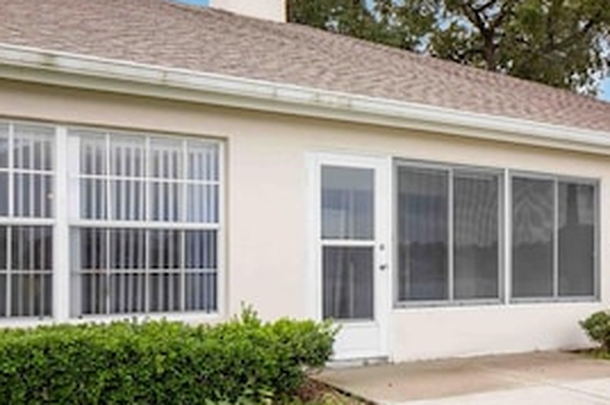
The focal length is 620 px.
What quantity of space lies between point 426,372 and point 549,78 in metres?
15.8

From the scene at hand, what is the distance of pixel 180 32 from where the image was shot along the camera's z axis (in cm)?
800

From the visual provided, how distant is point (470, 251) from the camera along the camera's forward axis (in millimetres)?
7707

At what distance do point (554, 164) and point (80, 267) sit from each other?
241 inches

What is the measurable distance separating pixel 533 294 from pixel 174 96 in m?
5.21

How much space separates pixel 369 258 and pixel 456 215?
1.37 meters

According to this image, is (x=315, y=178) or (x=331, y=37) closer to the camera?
(x=315, y=178)

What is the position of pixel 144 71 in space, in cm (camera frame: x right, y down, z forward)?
(-144, -114, 592)

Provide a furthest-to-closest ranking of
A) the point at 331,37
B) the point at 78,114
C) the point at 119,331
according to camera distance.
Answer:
1. the point at 331,37
2. the point at 78,114
3. the point at 119,331

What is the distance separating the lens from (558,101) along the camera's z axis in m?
10.8

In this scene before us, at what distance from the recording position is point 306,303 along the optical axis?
6678mm

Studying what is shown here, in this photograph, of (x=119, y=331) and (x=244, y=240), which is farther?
(x=244, y=240)

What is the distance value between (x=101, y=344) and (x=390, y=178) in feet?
13.0

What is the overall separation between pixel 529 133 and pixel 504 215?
106 cm

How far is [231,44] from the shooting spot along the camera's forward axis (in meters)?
8.13

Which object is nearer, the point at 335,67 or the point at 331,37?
the point at 335,67

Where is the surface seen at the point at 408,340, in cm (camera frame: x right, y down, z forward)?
(125, 167, 721)

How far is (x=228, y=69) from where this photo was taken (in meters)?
6.75

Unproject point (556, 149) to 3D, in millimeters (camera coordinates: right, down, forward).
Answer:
(3377, -672, 8309)

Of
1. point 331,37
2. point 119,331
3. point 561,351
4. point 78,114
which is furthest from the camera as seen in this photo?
point 331,37

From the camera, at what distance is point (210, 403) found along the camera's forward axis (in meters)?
4.84

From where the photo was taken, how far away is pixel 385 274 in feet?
23.4
